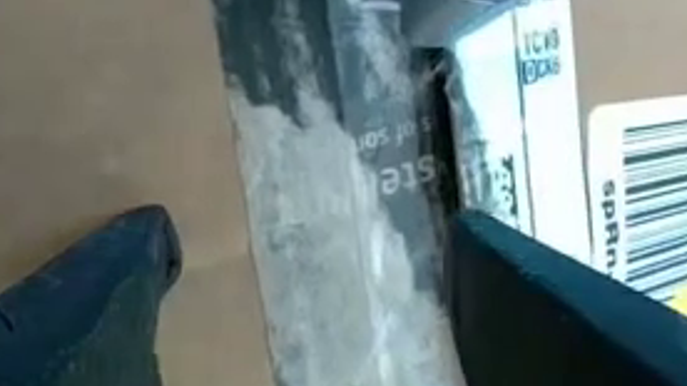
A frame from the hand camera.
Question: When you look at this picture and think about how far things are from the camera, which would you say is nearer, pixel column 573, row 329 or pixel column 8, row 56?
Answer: Pixel column 573, row 329

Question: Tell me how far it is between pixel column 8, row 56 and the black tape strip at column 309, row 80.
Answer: Approximately 4.7 cm

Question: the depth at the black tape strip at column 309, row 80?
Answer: Approximately 12.7 cm

